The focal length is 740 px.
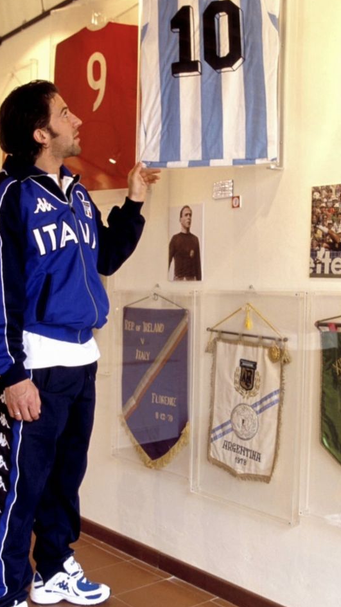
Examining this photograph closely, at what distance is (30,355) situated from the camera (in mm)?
2173

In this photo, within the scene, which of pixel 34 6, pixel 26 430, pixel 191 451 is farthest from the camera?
pixel 34 6

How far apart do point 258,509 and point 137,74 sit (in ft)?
5.29

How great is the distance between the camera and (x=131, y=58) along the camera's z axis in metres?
2.78

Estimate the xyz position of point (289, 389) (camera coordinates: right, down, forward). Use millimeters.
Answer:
(372, 271, 2317)

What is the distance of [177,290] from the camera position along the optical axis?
108 inches

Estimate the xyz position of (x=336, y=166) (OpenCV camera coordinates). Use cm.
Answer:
(49, -40, 217)

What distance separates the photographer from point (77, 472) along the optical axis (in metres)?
2.43

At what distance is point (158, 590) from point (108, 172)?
158 centimetres

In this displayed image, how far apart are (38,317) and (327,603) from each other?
1.20 metres

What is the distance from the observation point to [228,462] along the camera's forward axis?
8.22 ft

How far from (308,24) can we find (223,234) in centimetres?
72

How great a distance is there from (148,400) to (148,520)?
47 centimetres

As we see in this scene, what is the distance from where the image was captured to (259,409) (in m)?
2.40

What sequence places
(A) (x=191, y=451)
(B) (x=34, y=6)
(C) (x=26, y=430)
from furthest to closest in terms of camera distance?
(B) (x=34, y=6)
(A) (x=191, y=451)
(C) (x=26, y=430)

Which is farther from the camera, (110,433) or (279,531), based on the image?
(110,433)

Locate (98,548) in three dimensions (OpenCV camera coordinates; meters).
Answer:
(-0.30, 1.01, 3.03)

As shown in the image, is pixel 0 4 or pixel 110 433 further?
pixel 0 4

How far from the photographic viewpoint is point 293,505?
228 centimetres

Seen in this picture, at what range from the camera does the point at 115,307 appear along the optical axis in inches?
120

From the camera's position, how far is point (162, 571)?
279 cm

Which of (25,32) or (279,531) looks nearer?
(279,531)

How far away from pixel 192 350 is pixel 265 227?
0.54m
